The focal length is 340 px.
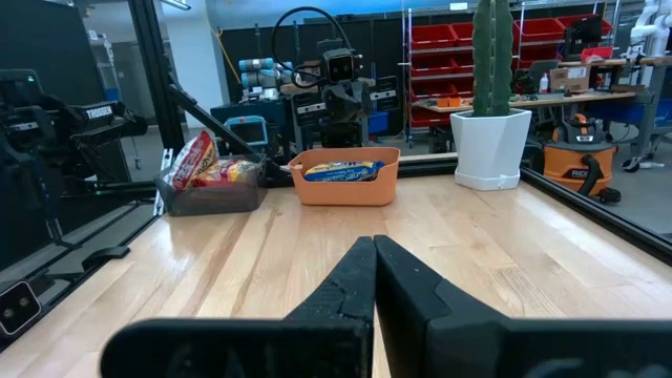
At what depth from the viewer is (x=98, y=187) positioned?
781 millimetres

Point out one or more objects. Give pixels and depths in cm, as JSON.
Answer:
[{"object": "black bin", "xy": [210, 200], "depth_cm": 62.2}, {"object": "orange bin", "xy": [347, 190], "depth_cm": 59.9}]

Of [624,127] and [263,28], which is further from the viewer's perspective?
[263,28]

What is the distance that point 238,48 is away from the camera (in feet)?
13.65

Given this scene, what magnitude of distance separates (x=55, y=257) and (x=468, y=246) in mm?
2962

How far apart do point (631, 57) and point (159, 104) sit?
3698 millimetres

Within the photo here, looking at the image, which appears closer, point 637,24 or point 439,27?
point 637,24

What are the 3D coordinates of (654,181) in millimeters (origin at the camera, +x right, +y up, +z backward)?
(2584, 77, -2728)

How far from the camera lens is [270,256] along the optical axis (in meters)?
0.47

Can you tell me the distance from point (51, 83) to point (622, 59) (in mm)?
4848

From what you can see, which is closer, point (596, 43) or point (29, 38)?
point (29, 38)

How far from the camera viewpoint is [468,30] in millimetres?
4169

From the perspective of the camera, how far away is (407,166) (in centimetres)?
78.2

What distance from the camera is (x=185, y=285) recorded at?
41.9cm

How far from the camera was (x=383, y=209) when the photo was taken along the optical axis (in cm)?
59.3

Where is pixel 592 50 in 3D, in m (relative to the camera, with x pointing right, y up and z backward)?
(2.676, 1.463, -3.507)

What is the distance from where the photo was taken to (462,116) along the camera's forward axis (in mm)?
672

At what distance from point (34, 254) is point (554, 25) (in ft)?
18.81
